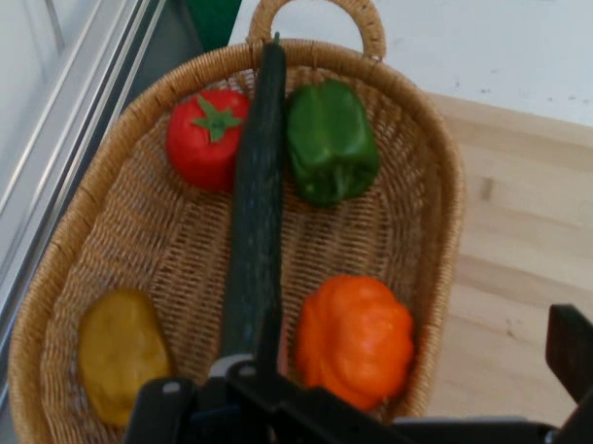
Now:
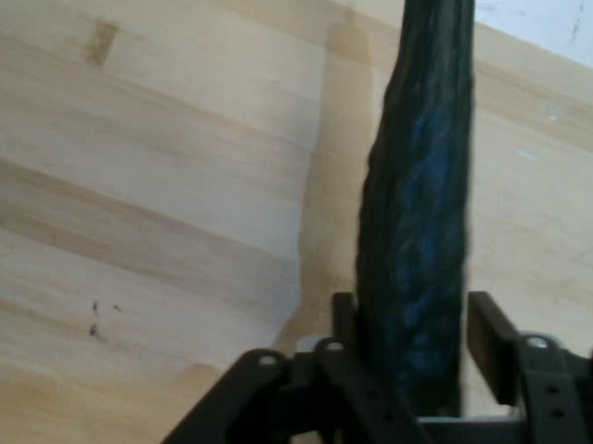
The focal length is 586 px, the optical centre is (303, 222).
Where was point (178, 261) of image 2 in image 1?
[547, 298]
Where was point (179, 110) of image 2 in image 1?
[533, 219]
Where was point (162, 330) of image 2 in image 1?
[545, 333]
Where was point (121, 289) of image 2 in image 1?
[519, 312]
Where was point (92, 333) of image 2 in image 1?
[509, 334]
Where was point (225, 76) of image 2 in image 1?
[555, 198]
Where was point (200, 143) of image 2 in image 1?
[548, 235]
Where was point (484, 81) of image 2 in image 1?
out of view
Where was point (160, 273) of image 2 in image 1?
[539, 304]
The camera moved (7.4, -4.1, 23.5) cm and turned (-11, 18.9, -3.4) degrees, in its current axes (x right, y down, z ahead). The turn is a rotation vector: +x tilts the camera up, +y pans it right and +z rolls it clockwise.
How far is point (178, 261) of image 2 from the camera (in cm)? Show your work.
Match in image 1: (547, 298)
Lens distortion: small
Without the rotation = (547, 298) rotated by (11, -18.9, 3.4) degrees = (338, 190)
Shift in x = 338 - 178 = 160 px
Pixels from centre = 338 - 303 = 35 px
Depth = (focal length * move right - pixels from centre * move ahead) / shift = (586 * 7.4 - 35 * 23.5) / 160 = (4336.4 - 822.5) / 160 = 3513.9 / 160 = 22.0 cm
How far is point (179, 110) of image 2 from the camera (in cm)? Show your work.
Match in image 1: (533, 219)
Lens distortion: small
Without the rotation = (533, 219) rotated by (11, -18.9, 3.4) degrees = (334, 116)
Shift in x = 334 - 179 = 155 px
Pixels from centre = 334 - 303 = 31 px
Depth = (focal length * move right - pixels from centre * move ahead) / shift = (586 * 7.4 - 31 * 23.5) / 155 = (4336.4 - 728.5) / 155 = 3607.9 / 155 = 23.3 cm
